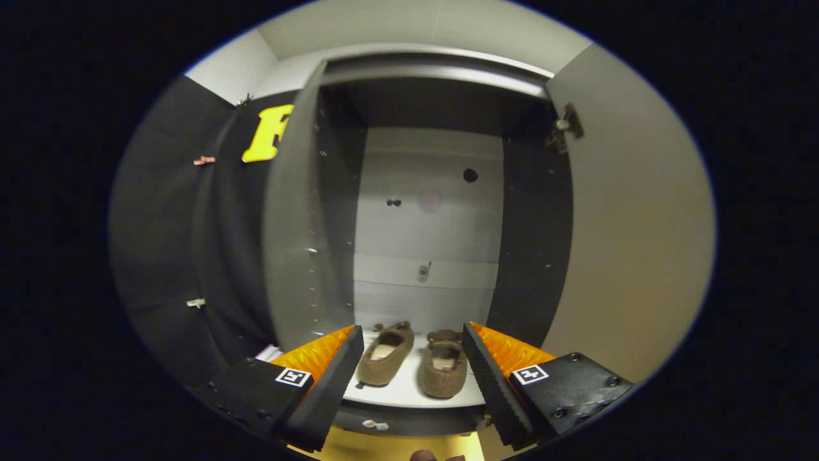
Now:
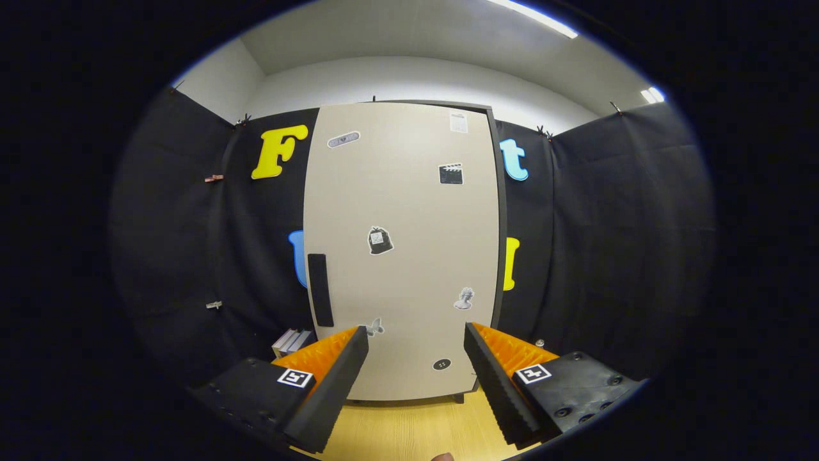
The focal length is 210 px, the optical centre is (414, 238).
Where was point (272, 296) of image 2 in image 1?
[256, 300]
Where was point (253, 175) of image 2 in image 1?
[245, 158]
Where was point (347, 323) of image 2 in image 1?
hidden
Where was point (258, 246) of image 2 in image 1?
[243, 240]
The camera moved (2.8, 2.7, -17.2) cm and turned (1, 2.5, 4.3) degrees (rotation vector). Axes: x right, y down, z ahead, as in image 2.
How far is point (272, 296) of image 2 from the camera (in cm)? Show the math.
Same point in image 1: (256, 300)
Lens distortion: too large to triangulate
Depth by eye ~ 72.4 cm
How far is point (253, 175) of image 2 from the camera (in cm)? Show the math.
Same point in image 1: (245, 158)
Lens distortion: too large to triangulate
Depth by eye ~ 67.7 cm
